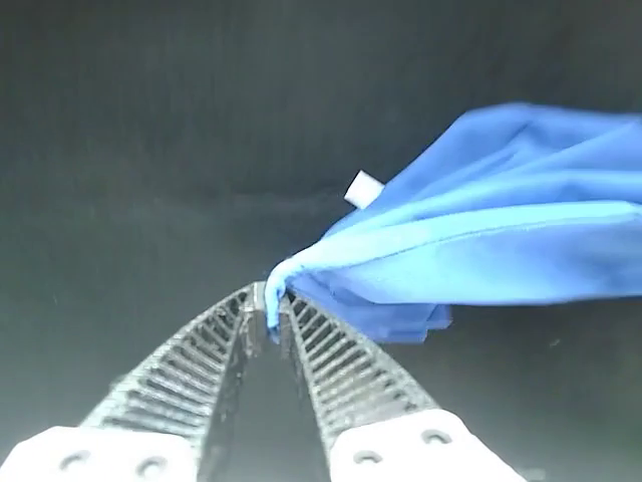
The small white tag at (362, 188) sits twenty-nine centimetres from the camera.
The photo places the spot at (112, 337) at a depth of thirty-two centimetres.
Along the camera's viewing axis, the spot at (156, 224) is thirty-two centimetres out.
